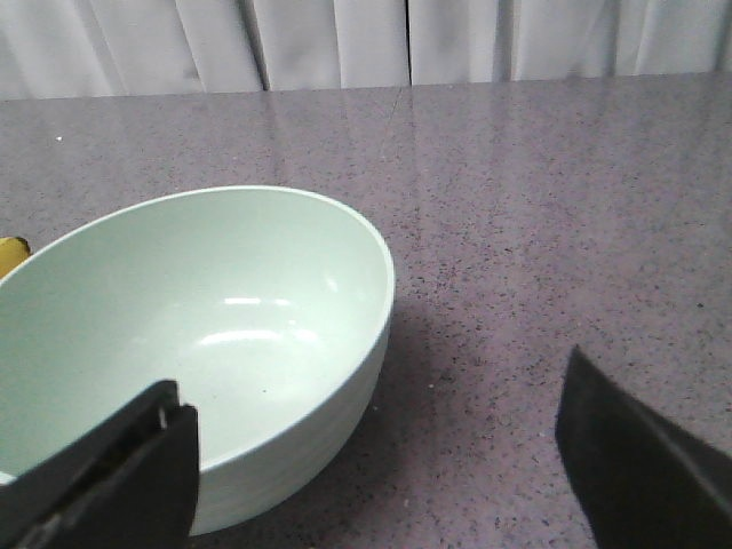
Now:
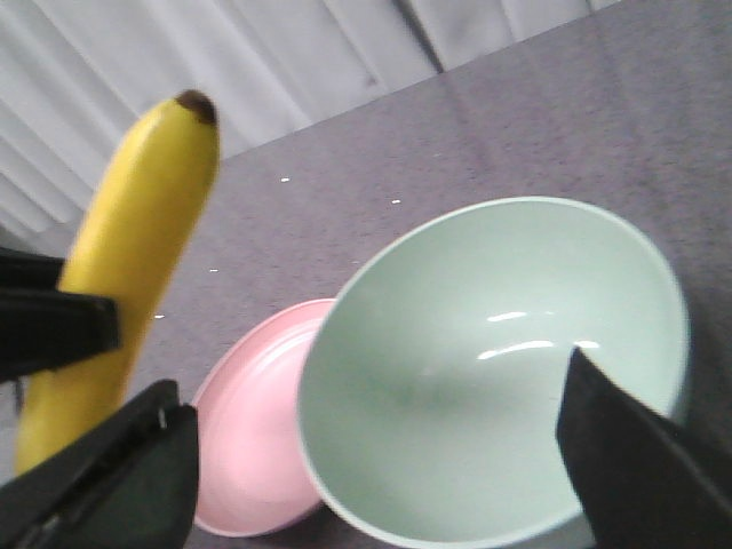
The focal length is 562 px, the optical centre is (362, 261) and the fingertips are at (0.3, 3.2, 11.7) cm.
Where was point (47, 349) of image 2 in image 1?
out of view
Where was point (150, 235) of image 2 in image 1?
out of view
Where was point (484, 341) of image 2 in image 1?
[212, 322]
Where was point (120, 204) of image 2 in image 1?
out of view
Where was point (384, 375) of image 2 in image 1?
[86, 335]
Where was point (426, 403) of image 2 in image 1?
[125, 370]
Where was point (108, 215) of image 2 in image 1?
out of view
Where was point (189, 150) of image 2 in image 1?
out of view
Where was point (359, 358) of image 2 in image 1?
[60, 311]
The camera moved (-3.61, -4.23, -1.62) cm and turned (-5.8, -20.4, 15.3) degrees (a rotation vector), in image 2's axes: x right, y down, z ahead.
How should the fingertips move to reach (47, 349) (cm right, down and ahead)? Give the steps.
Match in image 1: out of view, so can't triangulate
Estimated depth ≈ 16.9 cm
Right of the camera = (x − centre x) × depth ÷ focal length = (47 − 362) × 16.9 ÷ 562 = -9.5 cm
Down from the camera = (y − centre y) × depth ÷ focal length = (349 − 261) × 16.9 ÷ 562 = 2.6 cm
Offset = (right, down, depth) − fingertips = (-9.5, 2.6, 16.9) − (0.3, 3.2, 11.7) = (-9.8, -0.6, 5.2) cm
Would the fingertips close on that exact spot? no
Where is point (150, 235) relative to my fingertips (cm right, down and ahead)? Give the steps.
Match in image 1: out of view, so can't triangulate
Estimated depth ≈ 17.5 cm
Right of the camera = (x − centre x) × depth ÷ focal length = (150 − 362) × 17.5 ÷ 562 = -6.6 cm
Down from the camera = (y − centre y) × depth ÷ focal length = (235 − 261) × 17.5 ÷ 562 = -0.8 cm
Offset = (right, down, depth) − fingertips = (-6.6, -0.8, 17.5) − (0.3, 3.2, 11.7) = (-6.9, -4.0, 5.8) cm
Would the fingertips close on that exact spot? no
